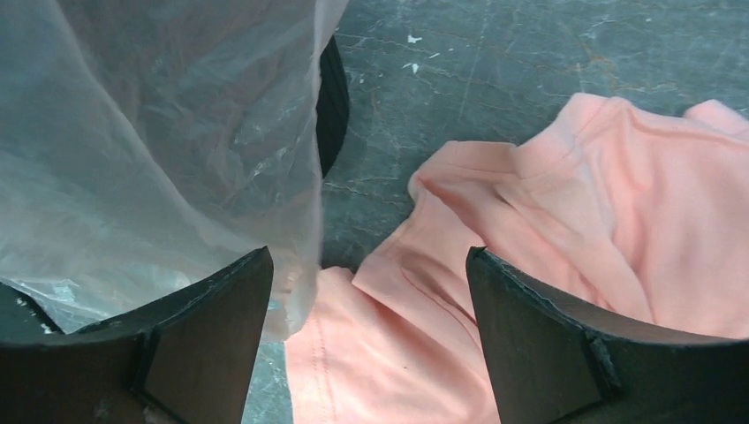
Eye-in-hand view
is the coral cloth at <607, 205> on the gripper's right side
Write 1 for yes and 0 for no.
1
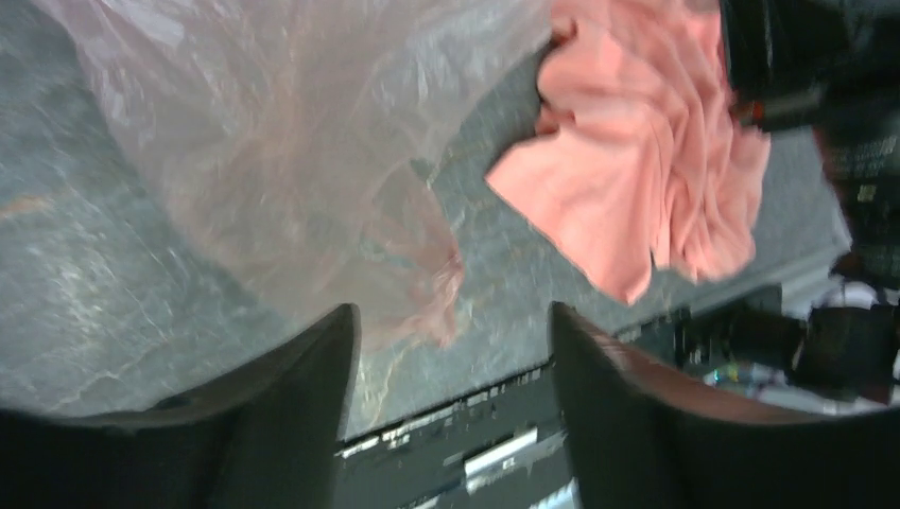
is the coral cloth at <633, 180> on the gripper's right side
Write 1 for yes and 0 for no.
1
